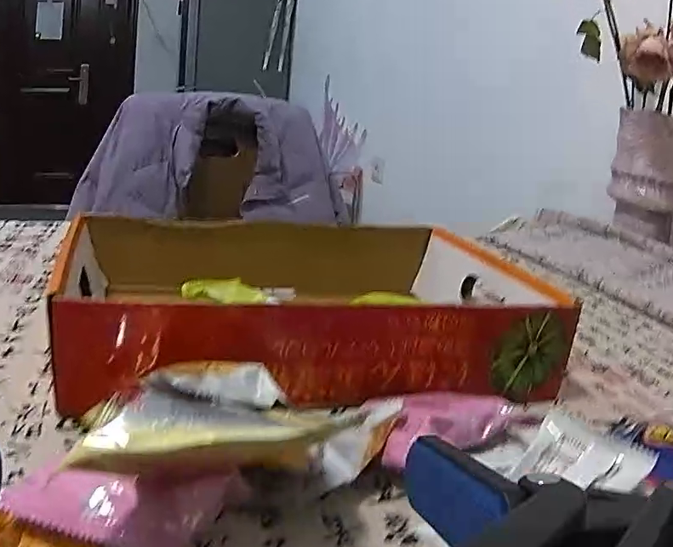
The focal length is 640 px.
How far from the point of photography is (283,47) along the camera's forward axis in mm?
3181

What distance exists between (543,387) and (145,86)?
4.747 metres

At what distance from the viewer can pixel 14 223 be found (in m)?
0.734

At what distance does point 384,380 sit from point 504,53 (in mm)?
1348

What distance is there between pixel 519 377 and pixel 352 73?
86.81 inches

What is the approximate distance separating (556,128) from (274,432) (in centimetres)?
131.1

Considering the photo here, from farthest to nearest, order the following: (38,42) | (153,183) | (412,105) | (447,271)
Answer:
1. (38,42)
2. (412,105)
3. (153,183)
4. (447,271)

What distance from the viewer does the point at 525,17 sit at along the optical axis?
139.5cm

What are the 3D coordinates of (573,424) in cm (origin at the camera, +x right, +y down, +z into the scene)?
(11.9, 7.1, 29.2)

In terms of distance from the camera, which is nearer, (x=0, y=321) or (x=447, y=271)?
(x=0, y=321)

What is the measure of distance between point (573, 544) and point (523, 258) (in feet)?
2.687

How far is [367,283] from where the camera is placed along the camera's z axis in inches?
23.32

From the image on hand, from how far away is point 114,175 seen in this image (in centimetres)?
129.3

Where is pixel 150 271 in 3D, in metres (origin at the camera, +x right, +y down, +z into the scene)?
(-0.158, -0.002, 0.524)

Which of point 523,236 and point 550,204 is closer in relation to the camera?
point 523,236

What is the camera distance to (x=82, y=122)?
449.5 cm

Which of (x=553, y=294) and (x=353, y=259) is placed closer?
(x=553, y=294)

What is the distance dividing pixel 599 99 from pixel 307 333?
1.090 meters

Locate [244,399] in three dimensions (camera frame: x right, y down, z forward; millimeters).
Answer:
(-40, 56, 277)

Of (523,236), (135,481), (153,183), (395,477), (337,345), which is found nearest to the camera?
(135,481)

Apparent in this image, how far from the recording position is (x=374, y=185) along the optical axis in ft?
7.369

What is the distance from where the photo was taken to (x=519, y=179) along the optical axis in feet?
4.818

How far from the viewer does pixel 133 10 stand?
14.484ft
